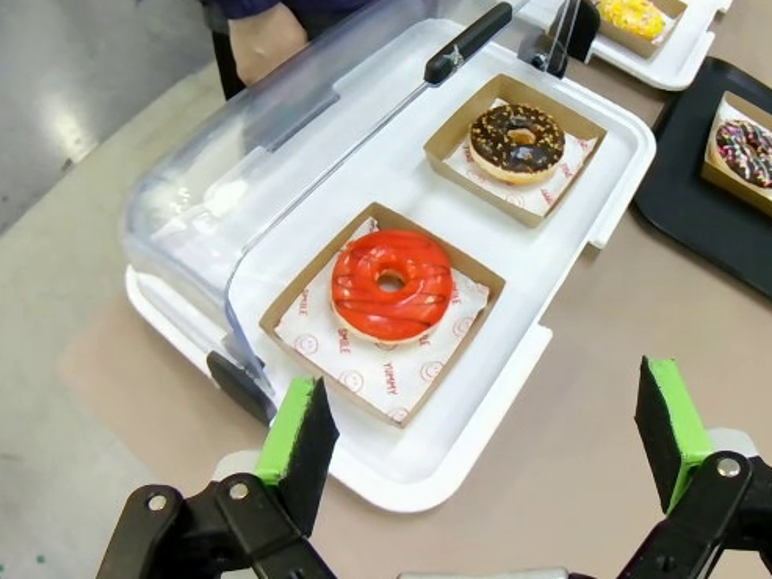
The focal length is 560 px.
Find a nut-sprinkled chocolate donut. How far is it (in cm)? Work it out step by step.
Location: (517, 141)
Edges: (470, 143), (564, 143)
Size in pixels = 564 - 470 = 94 px
Actual size ≈ 9.3 cm
Depth = focal length · actual size / size in pixels = 560 · 9.3 / 94 = 55.4 cm
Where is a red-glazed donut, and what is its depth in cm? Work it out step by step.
Location: (387, 316)
Edges: (332, 286), (453, 286)
Size in pixels = 453 - 332 = 121 px
Actual size ≈ 9.2 cm
Depth = focal length · actual size / size in pixels = 560 · 9.2 / 121 = 42.6 cm
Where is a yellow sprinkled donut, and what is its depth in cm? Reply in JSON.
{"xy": [628, 11], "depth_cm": 69.1}
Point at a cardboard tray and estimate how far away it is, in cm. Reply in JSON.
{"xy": [503, 86], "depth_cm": 58.7}
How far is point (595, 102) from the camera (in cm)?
59.6
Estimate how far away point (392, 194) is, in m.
0.51
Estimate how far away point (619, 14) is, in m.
0.69
